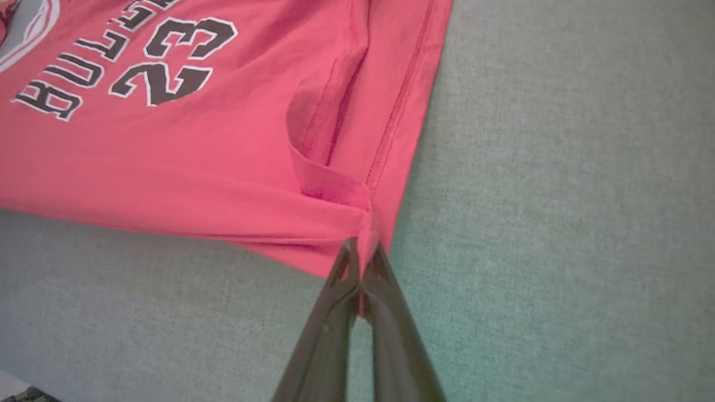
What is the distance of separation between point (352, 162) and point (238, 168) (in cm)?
6.9

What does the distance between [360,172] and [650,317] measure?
0.17m

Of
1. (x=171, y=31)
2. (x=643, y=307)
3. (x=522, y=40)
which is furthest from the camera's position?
(x=171, y=31)

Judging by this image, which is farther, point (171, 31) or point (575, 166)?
point (171, 31)

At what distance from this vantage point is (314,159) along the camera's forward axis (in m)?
0.16

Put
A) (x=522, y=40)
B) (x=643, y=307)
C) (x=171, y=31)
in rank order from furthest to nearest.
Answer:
(x=171, y=31)
(x=522, y=40)
(x=643, y=307)

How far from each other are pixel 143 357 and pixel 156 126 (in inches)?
5.95

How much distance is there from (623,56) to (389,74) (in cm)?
15.2

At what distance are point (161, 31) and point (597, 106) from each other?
1.063 ft

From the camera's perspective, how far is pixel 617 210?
0.467 ft

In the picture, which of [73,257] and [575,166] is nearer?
[575,166]

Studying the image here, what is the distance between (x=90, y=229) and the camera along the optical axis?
0.19 meters

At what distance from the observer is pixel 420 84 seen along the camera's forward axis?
0.560 ft

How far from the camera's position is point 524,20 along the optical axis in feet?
0.60

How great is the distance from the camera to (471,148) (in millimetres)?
160

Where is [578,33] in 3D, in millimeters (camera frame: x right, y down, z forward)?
(148, -127, 176)

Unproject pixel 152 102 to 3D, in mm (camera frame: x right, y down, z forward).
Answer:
(-148, -86, 193)

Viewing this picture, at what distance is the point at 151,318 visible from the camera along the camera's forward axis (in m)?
0.17

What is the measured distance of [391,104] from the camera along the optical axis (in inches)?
6.56

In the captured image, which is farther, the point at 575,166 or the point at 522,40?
the point at 522,40

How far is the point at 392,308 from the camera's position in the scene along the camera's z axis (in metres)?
0.07

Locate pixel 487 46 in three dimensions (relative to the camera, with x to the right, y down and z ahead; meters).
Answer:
(0.086, -0.117, 0.179)

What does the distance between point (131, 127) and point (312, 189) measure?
5.71 inches
